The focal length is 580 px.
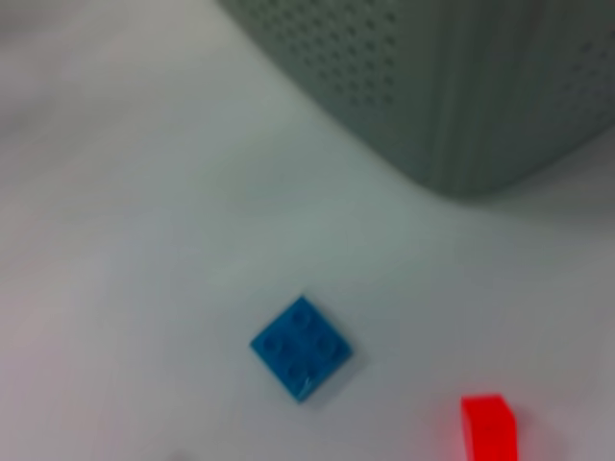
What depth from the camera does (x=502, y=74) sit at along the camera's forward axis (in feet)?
0.589

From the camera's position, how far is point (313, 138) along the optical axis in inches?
11.92

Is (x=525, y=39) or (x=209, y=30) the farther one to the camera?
(x=209, y=30)

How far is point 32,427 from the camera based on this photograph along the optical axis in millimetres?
254

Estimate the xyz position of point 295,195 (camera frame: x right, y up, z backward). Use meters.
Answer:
(-0.009, 0.019, -0.290)

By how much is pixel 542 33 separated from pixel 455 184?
0.335 ft

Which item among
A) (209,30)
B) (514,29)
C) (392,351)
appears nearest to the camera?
(514,29)

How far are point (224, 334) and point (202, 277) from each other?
1.23 inches

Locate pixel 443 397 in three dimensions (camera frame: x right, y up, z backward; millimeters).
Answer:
(54, -68, -241)

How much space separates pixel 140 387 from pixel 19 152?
15.5 cm

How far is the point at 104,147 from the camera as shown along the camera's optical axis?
1.036 ft

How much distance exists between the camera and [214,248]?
11.12 inches

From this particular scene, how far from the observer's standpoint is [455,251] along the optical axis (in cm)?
26.7

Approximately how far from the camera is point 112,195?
302mm

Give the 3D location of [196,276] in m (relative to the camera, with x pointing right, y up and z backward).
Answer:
(-0.056, -0.021, -0.277)

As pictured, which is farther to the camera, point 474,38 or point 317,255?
point 317,255

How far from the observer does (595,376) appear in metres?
0.238

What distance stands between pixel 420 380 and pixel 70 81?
25.5 cm

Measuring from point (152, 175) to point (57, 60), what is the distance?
105mm

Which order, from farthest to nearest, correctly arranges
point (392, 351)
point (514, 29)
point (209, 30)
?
point (209, 30), point (392, 351), point (514, 29)

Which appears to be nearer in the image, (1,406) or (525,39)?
(525,39)

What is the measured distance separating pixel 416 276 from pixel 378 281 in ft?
0.058

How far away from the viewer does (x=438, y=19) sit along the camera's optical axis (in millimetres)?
167
